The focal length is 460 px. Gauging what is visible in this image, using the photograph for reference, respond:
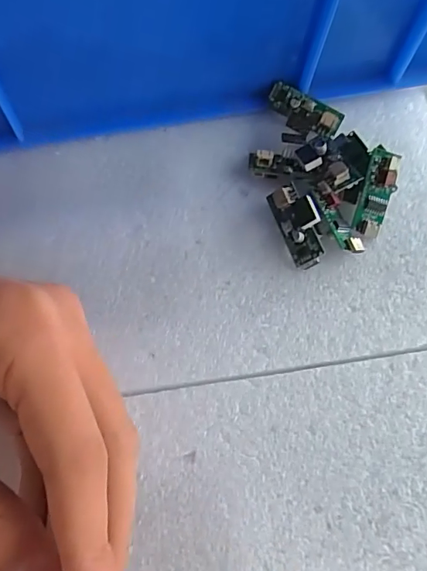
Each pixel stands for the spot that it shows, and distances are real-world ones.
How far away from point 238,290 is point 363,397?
6.6cm

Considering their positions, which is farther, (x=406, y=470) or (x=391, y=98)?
(x=391, y=98)

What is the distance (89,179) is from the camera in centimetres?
22.0

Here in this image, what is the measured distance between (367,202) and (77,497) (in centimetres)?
16.9

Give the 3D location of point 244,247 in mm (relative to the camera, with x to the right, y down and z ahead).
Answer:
(14, -17, 211)

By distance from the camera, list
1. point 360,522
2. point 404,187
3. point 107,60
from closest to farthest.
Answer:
point 360,522 → point 107,60 → point 404,187

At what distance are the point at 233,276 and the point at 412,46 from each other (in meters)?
0.143

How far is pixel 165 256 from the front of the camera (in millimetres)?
207

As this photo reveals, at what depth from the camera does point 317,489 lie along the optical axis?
179 mm

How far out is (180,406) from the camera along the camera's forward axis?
18.5 cm

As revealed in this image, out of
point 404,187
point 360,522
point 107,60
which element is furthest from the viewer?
point 404,187

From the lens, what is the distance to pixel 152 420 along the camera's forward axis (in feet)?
0.594

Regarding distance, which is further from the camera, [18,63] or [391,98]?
[391,98]

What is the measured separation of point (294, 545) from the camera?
17.2cm

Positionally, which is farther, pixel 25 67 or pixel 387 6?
pixel 387 6

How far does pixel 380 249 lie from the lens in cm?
21.5

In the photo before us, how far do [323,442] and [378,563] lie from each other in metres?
0.043

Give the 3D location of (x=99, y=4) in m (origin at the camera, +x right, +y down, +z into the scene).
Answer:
(-0.043, -0.105, 0.167)

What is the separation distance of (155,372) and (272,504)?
0.065 metres

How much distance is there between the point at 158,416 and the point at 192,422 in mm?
13

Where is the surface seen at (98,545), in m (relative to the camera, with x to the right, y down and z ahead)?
(-0.030, 0.067, 0.122)

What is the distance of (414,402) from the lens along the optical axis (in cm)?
19.1

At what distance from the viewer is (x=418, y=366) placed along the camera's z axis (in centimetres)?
19.6
